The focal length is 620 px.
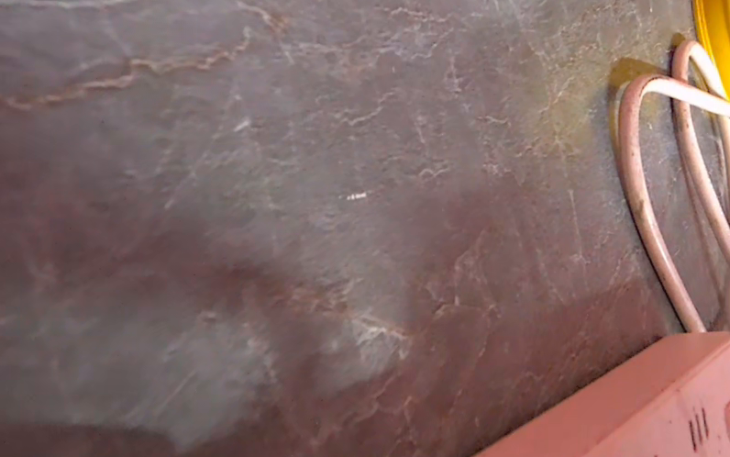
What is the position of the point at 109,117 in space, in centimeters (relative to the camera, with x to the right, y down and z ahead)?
(-4.1, -1.7, 9.6)

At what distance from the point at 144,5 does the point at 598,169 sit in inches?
7.15

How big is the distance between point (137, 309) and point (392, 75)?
0.083 meters

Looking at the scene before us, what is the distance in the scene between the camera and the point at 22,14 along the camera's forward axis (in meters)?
0.087

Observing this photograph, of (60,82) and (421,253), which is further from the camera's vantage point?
(421,253)

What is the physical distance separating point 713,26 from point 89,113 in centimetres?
36.4

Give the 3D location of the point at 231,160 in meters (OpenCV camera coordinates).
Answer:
(-0.025, -0.012, 0.112)

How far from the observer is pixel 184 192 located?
0.105 metres

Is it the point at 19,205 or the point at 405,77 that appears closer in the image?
the point at 19,205

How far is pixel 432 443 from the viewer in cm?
14.6

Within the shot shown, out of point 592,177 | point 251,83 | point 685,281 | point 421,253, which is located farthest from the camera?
point 685,281

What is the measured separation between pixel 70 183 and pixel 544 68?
0.547ft

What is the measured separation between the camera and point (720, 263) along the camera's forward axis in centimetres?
33.1

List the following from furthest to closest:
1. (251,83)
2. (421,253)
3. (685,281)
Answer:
1. (685,281)
2. (421,253)
3. (251,83)

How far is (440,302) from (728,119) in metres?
0.274

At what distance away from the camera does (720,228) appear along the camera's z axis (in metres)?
0.304

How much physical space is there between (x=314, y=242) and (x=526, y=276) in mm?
85

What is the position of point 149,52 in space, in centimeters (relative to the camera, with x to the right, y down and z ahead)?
(-3.7, -2.8, 10.2)

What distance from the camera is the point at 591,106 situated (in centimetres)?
23.7

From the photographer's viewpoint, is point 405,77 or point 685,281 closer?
point 405,77

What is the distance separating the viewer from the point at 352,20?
0.463 feet

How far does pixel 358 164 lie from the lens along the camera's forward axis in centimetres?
13.8

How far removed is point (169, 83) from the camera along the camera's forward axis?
10.4 cm
